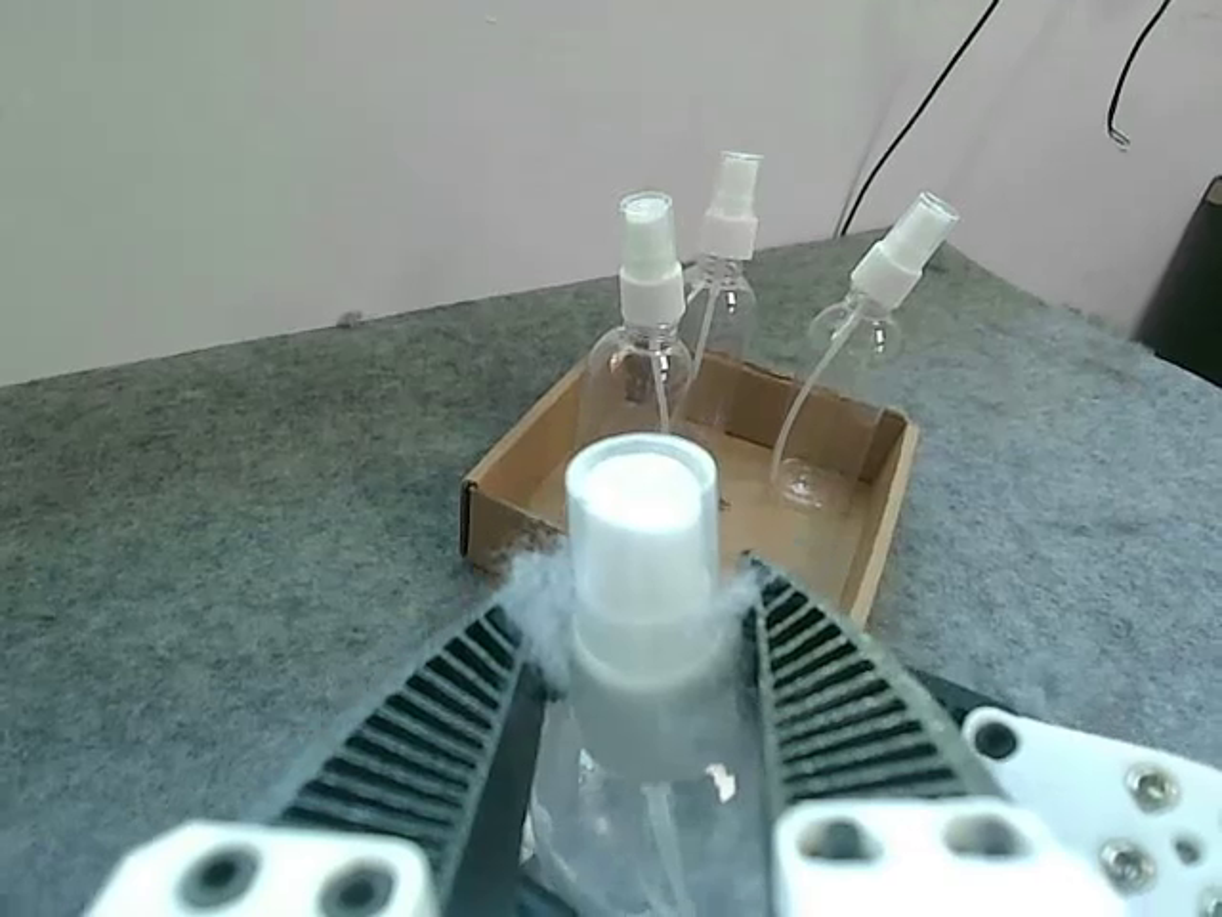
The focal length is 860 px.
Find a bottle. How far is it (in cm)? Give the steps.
Location: (854, 333)
Opposite edges: (795, 505), (907, 210)
Apparent size = √((907 − 795)² + (505 − 210)²) = 316 px
True size ≈ 14.1 cm
Depth = focal length × true size / apparent size = 860 × 14.1 / 316 = 38.4 cm
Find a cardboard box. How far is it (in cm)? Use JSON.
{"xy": [833, 549], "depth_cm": 38.0}
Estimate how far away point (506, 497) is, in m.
0.350
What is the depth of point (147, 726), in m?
0.273
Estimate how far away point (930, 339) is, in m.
0.555
